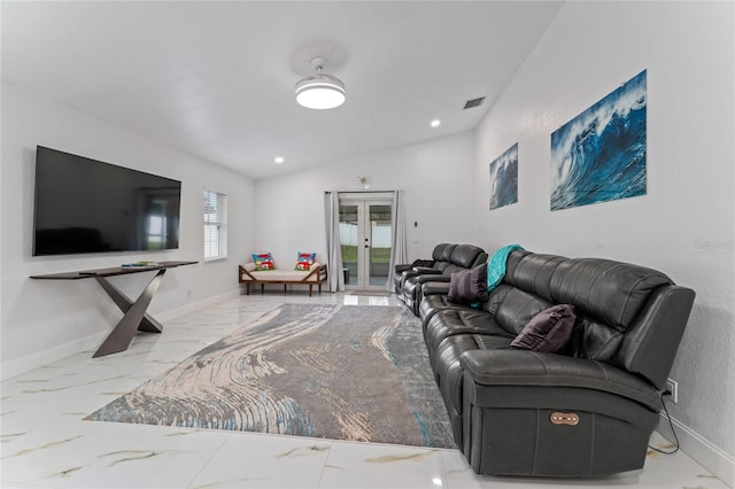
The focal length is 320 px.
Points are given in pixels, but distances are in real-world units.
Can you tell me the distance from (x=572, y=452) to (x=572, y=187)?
85.8 inches

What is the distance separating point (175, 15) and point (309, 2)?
0.91 meters

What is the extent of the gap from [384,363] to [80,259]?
3140mm

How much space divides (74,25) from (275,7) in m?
1.30

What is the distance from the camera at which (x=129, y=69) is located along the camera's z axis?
2.61 metres

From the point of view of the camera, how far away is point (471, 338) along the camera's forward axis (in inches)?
86.9

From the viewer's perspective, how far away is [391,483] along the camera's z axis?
150cm

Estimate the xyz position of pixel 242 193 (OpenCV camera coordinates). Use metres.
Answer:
(-2.54, -1.04, 6.57)

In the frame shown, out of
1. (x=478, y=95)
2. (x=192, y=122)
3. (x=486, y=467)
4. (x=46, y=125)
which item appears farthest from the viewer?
(x=478, y=95)

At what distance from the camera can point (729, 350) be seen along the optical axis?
151 cm

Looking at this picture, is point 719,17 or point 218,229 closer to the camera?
point 719,17

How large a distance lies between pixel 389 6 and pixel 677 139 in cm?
210

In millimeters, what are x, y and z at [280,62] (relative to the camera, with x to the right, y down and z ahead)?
(-776, -1629, 2883)

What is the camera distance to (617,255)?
2.26 metres

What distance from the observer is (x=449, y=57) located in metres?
3.42

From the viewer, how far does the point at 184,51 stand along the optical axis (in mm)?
2514

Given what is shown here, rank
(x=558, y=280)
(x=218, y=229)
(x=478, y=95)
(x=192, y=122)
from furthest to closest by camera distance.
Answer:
(x=218, y=229) > (x=478, y=95) > (x=192, y=122) > (x=558, y=280)

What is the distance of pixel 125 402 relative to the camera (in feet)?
7.28

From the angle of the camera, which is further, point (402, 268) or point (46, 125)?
point (402, 268)

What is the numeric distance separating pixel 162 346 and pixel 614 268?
3.94 meters

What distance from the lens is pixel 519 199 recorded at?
13.1 feet

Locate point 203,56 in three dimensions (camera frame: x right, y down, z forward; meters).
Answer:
(-1.33, -1.53, 2.62)

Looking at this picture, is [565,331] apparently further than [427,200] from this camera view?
No
